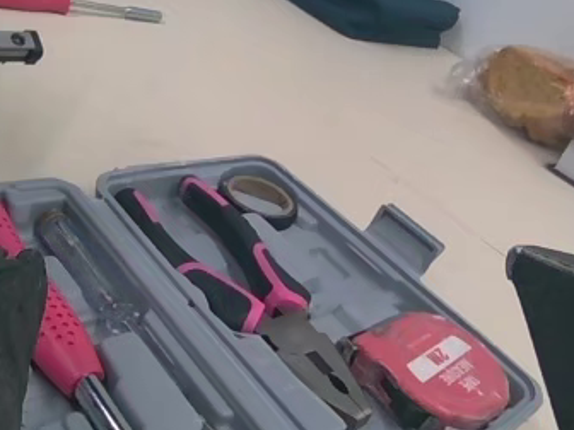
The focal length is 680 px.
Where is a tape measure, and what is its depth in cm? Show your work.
Pixel: (417, 362)
Endpoints: (382, 324), (483, 425)
Apparent span = √((483 - 382)² + (425 - 324)²) = 143 px
Physical span ≈ 5.5 cm
Depth = focal length · physical span / apparent span = 680 · 5.5 / 143 = 26.2 cm
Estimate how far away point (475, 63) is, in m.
0.69
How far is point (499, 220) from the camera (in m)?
0.48
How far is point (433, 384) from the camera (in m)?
0.26
